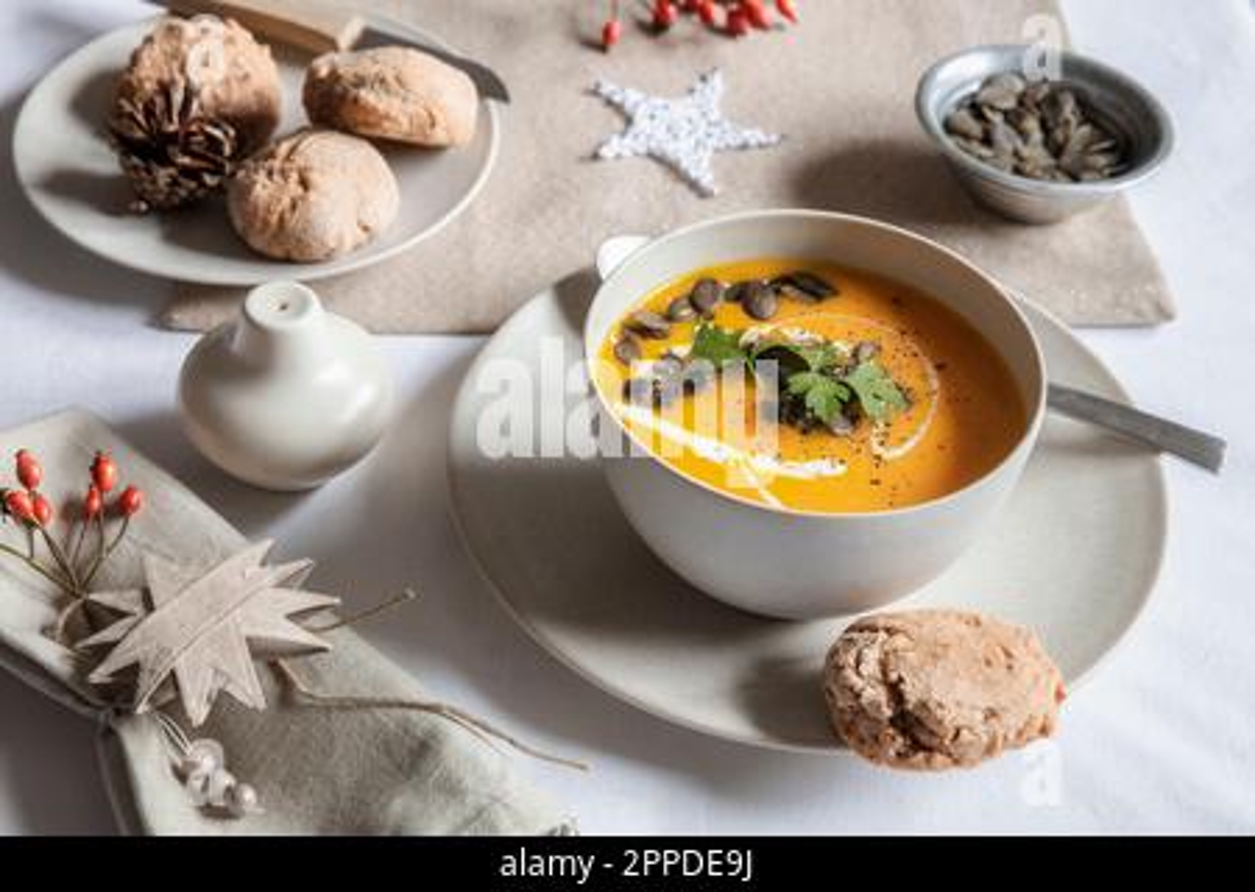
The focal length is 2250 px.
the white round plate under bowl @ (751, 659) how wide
21.6 cm

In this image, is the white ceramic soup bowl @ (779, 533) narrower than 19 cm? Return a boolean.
True

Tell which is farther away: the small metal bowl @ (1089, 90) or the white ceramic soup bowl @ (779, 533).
The small metal bowl

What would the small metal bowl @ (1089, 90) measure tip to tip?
10.0 cm

